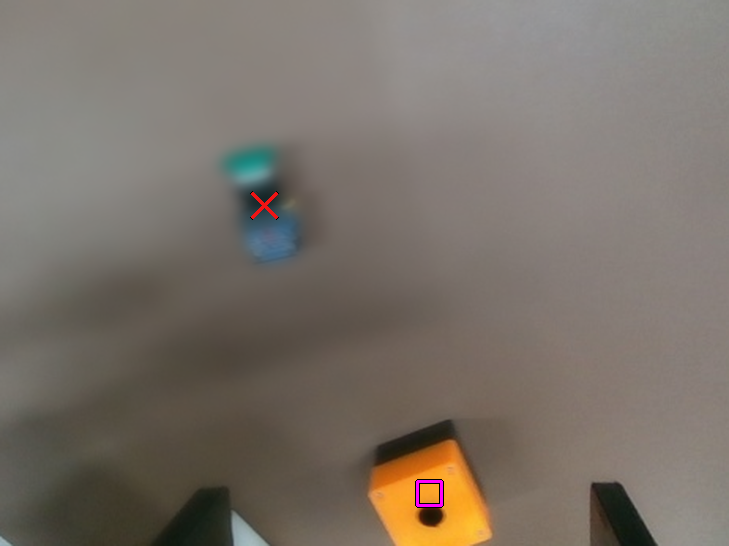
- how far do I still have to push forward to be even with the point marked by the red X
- 28.2 centimeters
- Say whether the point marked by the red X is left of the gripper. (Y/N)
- Y
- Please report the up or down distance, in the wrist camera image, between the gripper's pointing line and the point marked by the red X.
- 7.5 centimeters up
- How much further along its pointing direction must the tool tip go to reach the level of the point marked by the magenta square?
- 28.6 centimeters
